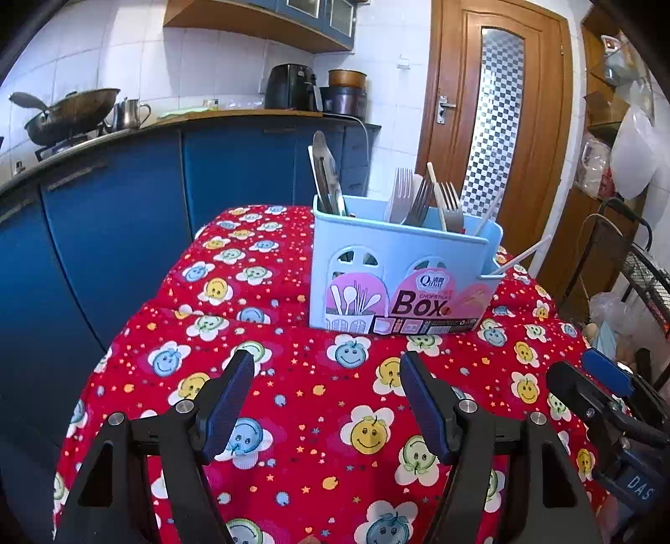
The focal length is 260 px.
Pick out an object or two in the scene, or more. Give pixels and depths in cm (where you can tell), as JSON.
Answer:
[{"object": "metal spatula", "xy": [330, 175], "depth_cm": 21.3}, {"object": "wooden door", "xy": [498, 125], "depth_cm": 98.8}, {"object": "light blue utensil box", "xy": [398, 276], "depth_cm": 20.2}, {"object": "wok", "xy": [71, 113]}, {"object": "red smiley tablecloth", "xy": [318, 401], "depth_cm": 17.6}]

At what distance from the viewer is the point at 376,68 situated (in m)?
1.14

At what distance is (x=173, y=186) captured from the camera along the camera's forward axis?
539 mm

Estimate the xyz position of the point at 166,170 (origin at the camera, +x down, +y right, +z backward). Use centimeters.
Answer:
(-28.7, -40.2, -49.8)

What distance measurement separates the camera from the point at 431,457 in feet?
0.46

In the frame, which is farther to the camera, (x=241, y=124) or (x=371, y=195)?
(x=371, y=195)

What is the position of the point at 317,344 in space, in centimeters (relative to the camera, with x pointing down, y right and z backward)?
(5.0, -1.1, -22.0)

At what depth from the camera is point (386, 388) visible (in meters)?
0.19

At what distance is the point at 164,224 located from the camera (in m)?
0.56

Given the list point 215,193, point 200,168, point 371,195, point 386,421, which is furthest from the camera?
point 371,195

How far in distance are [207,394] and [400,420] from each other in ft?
0.46

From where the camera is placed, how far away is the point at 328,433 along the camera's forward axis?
0.16 meters

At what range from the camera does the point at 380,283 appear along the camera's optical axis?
0.20 m

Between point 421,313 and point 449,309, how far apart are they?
3.0 centimetres

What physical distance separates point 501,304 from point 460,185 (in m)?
1.28

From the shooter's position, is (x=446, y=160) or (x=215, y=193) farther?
(x=446, y=160)

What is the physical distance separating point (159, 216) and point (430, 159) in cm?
140.1

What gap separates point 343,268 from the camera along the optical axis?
20.0 cm
